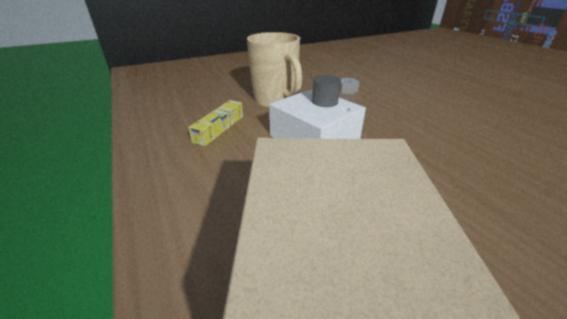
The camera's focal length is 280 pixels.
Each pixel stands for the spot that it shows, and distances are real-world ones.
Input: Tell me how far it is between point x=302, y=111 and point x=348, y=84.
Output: 18.9 cm.
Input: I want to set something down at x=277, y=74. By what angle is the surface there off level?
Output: 87 deg.
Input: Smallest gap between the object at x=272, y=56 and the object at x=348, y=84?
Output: 8.3 cm.
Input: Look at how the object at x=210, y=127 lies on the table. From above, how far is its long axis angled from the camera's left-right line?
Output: 66 deg.
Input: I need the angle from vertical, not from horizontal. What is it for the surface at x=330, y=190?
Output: 90 deg.
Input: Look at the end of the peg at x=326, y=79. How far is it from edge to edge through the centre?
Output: 3.3 cm.
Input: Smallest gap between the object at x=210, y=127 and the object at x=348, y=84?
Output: 18.5 cm.
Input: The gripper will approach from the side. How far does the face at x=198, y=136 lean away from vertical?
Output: 0 deg.
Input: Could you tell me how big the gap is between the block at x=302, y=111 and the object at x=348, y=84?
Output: 11.1 cm.
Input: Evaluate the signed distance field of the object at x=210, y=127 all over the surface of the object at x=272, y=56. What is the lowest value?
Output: 4.5 cm.
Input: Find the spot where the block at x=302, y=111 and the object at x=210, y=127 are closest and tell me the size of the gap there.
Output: 6.1 cm.
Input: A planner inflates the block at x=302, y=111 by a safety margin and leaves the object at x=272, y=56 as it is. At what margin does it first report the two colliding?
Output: 1.7 cm.
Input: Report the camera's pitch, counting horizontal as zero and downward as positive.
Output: 35 deg.
